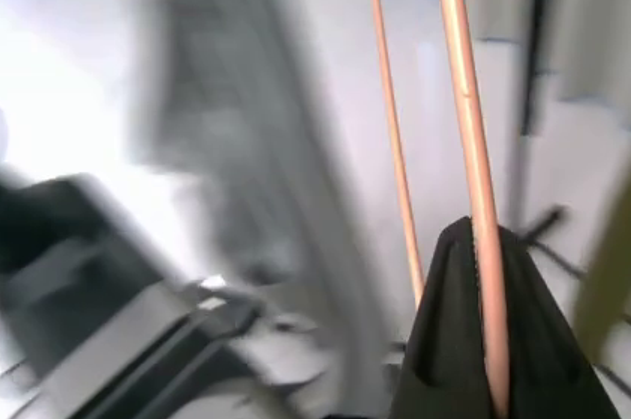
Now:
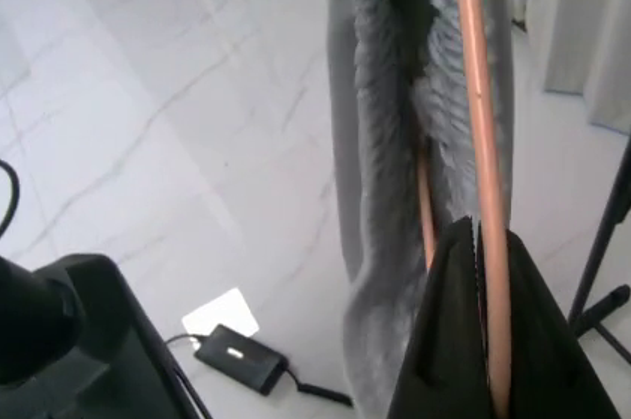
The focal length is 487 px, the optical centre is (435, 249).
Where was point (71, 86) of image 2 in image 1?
[16, 78]
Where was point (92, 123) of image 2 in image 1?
[44, 112]
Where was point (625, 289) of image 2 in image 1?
[560, 208]
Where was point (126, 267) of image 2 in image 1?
hidden
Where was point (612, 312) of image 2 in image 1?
[550, 228]
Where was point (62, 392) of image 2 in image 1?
[60, 271]
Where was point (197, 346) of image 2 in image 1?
hidden
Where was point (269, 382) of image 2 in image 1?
[245, 324]
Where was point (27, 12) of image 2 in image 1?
out of view
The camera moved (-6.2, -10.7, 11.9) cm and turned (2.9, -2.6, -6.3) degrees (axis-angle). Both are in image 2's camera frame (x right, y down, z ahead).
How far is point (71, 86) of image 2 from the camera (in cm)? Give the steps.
In image 1: (16, 78)
Lens distortion: too large to triangulate
Depth ~ 178.0 cm
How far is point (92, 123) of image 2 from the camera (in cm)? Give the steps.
In image 1: (44, 112)
Lens distortion: too large to triangulate
Depth ~ 165.7 cm
